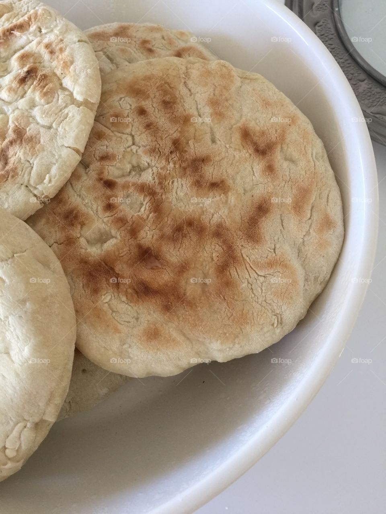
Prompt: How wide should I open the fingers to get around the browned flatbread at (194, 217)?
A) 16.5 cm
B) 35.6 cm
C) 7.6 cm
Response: A)

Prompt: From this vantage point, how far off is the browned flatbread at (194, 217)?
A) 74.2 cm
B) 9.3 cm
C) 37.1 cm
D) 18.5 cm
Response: C)

